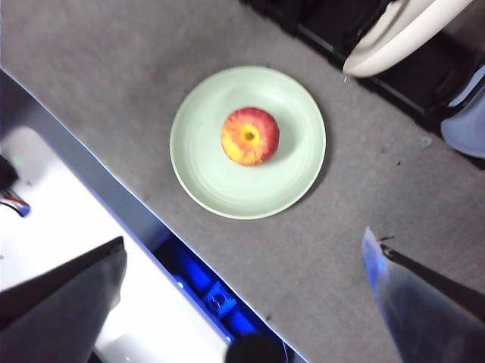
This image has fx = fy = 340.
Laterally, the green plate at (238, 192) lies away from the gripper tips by 1.2 cm left.
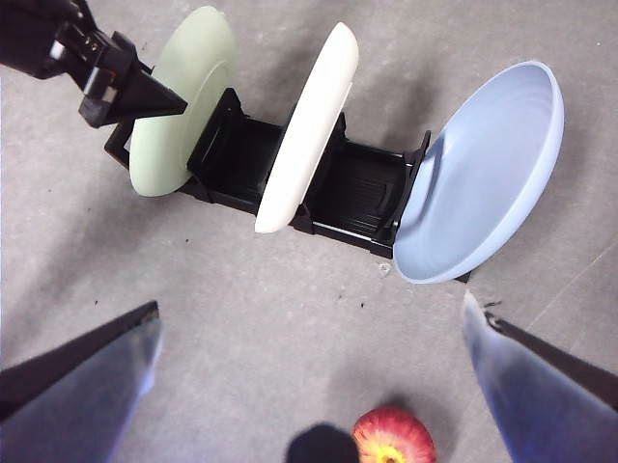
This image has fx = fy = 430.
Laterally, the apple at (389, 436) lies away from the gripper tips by 1.2 cm right.
